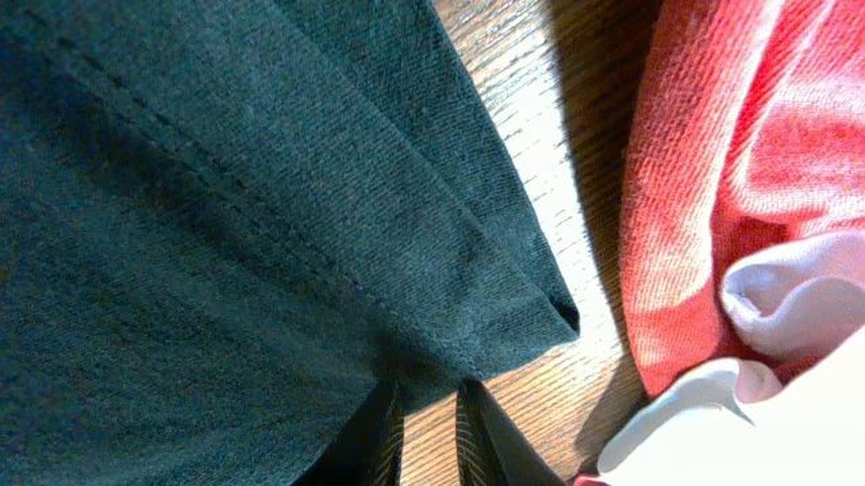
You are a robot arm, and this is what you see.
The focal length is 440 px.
For the arm to point straight at the red cloth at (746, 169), its up/down shift in the gripper's own frame is 52 mm up.
The distance from the camera to the red cloth comes out to 73 mm.
The lateral shift required before the jaws line up with the red cloth is 53 mm to the right.
